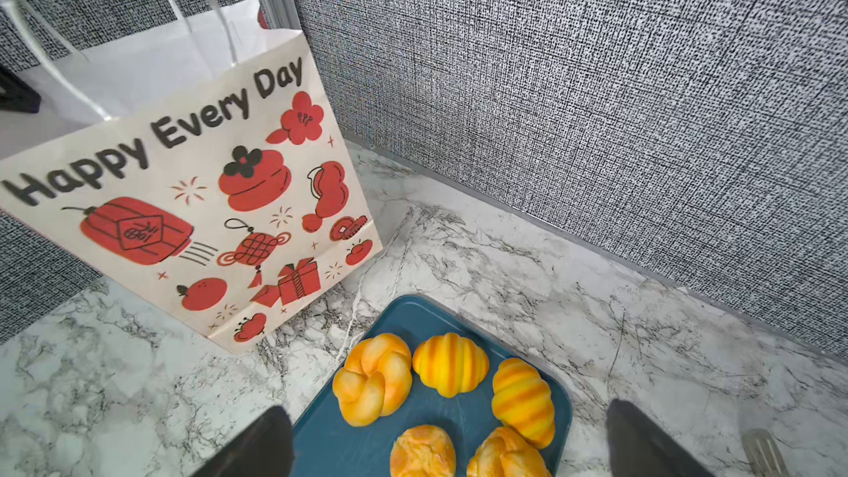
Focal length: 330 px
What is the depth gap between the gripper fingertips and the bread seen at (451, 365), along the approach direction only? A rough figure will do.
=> 22 centimeters
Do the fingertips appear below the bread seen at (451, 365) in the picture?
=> Yes
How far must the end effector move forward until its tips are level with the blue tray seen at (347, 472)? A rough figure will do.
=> 15 centimeters
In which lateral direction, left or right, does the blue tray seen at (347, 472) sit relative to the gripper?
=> Left
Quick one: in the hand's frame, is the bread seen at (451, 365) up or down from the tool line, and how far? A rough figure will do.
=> 20 centimeters down
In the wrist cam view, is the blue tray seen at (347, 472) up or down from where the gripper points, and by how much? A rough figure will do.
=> 28 centimeters down
